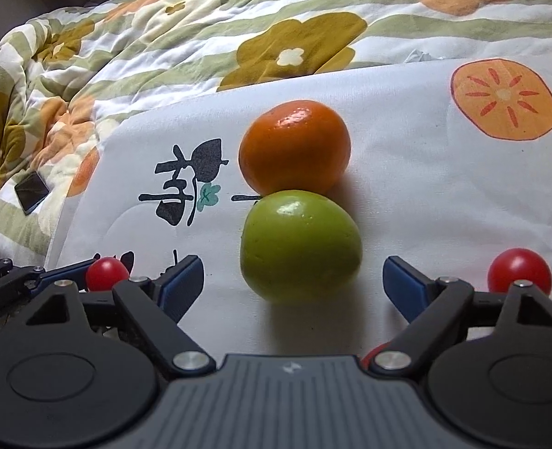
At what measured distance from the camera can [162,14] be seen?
2.595 feet

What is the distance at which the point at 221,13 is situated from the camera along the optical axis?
2.399 feet

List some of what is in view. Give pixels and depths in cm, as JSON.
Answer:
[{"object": "green apple", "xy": [299, 244], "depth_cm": 14.4}, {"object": "orange", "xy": [294, 147], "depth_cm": 17.1}]

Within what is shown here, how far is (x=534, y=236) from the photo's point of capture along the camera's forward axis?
14.9 cm

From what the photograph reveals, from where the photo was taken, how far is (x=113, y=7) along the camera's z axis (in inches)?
37.02

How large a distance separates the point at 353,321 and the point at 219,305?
0.075m

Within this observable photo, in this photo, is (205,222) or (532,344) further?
(205,222)

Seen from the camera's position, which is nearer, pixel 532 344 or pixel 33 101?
pixel 532 344

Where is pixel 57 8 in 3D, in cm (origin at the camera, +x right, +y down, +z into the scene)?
(-106.6, -97.3, 113.9)

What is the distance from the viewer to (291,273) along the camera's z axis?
147 millimetres

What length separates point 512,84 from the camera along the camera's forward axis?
7.54 inches

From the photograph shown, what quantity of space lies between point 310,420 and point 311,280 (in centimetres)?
10.1

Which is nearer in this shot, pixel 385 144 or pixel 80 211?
pixel 385 144

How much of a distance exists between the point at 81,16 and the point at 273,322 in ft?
4.512

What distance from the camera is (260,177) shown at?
180 millimetres

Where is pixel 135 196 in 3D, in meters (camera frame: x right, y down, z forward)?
(-0.110, -0.019, 0.251)

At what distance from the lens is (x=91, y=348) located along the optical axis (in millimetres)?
59

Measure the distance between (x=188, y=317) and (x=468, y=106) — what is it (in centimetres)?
22.5
